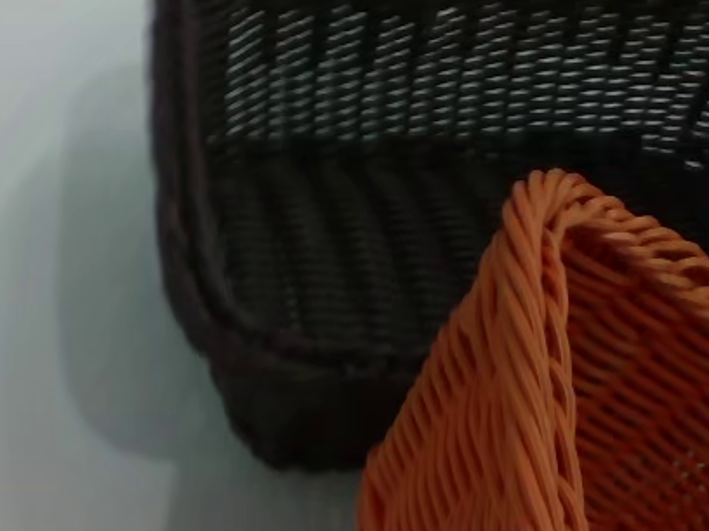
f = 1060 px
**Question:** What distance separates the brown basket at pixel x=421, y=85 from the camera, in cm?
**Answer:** Estimated at 49 centimetres.

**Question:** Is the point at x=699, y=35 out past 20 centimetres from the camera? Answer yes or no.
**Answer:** yes

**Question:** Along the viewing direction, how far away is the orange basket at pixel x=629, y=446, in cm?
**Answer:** Looks like 38 centimetres.

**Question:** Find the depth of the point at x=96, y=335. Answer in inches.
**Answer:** 17 inches from the camera.

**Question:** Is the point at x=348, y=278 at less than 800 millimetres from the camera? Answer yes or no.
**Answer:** yes

